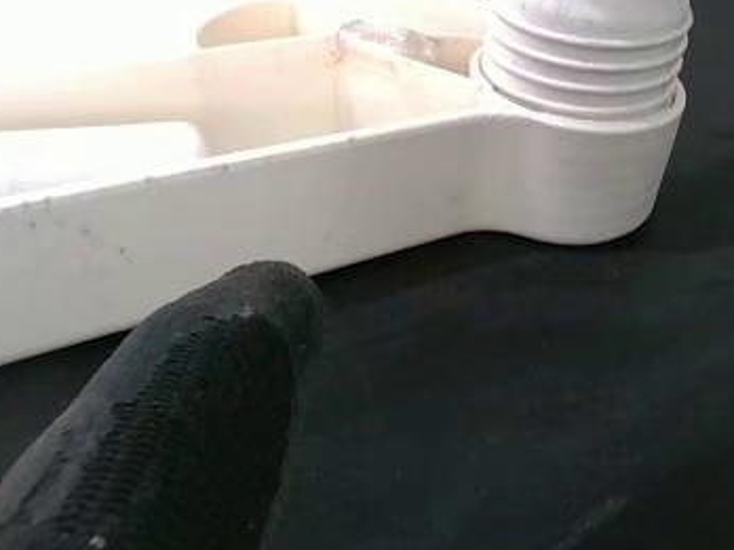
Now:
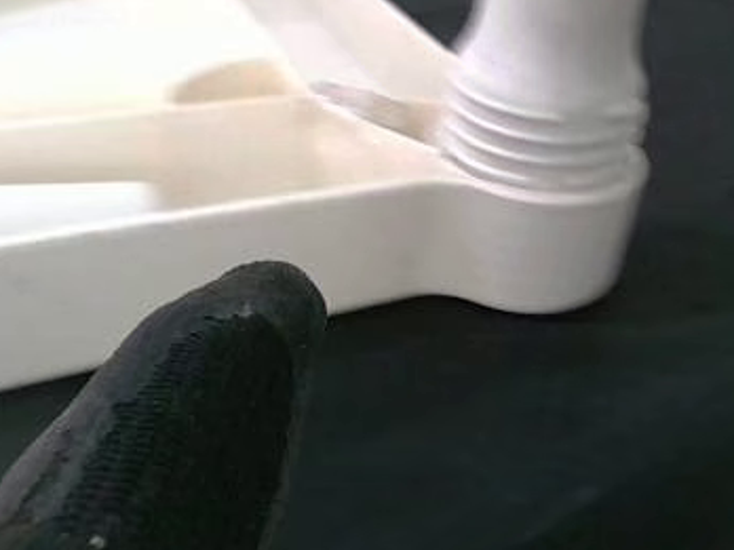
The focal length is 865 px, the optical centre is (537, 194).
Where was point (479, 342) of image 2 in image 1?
[528, 280]
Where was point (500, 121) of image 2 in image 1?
[552, 50]
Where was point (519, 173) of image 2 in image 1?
[571, 102]
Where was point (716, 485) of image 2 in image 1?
out of view
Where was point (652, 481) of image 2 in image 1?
[718, 410]
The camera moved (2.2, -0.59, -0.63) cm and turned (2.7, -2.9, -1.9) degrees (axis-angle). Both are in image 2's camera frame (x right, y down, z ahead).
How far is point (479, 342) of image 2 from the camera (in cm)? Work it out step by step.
Match in image 1: (528, 280)
Lens distortion: small
Without the rotation = (528, 280) rotated by (-2.7, 2.9, 1.9) degrees = (568, 322)
Disparity in x = 568 - 479 = 89 px
Pixels from centre = 568 - 537 = 31 px
Depth = (focal length * move right - pixels from centre * move ahead) / disparity = (865 * 2.2 - 31 * (-0.63)) / 89 = (1903 - (-19.53)) / 89 = 1922.53 / 89 = 21.6 cm
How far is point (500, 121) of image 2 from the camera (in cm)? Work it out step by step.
Match in image 1: (552, 50)
Lens distortion: small
Without the rotation = (552, 50) rotated by (-2.7, 2.9, 1.9) degrees = (600, 93)
Disparity in x = 600 - 500 = 100 px
Pixels from centre = 600 - 537 = 63 px
Depth = (focal length * move right - pixels from centre * move ahead) / disparity = (865 * 2.2 - 63 * (-0.63)) / 100 = (1903 - (-39.69)) / 100 = 1942.69 / 100 = 19.4 cm
